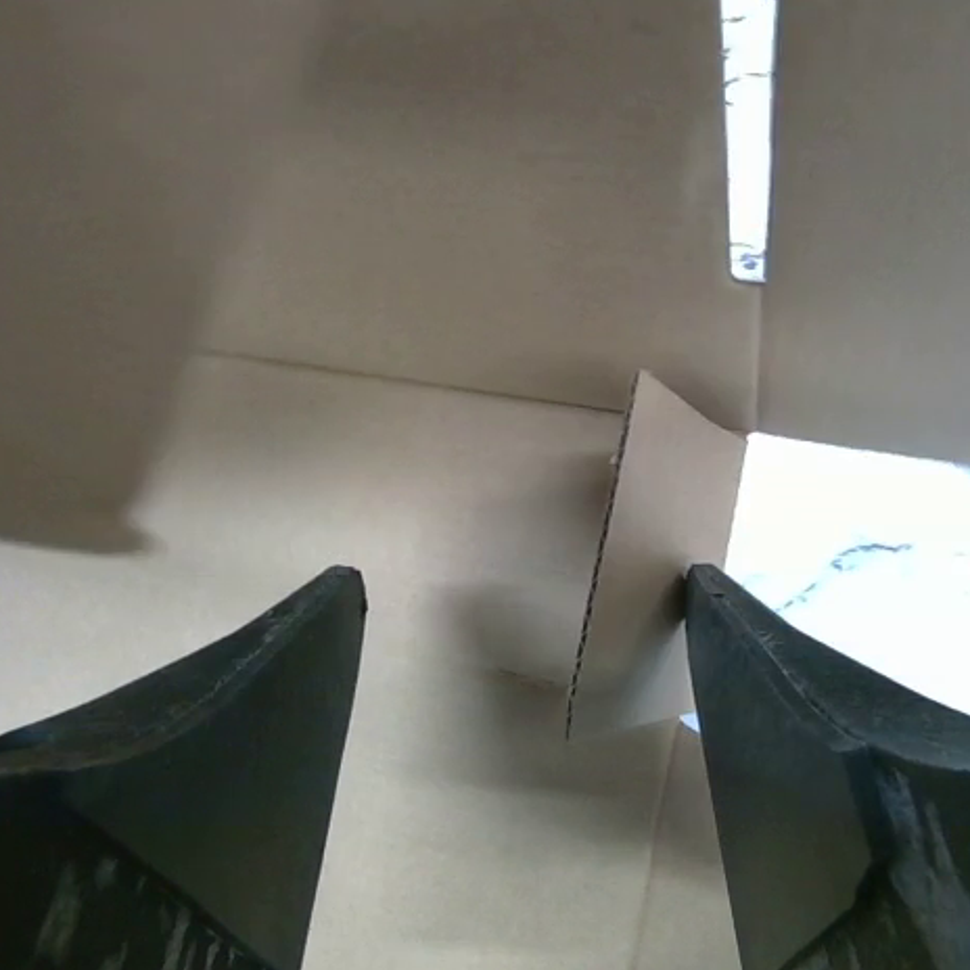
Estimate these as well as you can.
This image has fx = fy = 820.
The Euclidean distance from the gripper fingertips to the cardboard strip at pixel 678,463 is 5.2 cm.
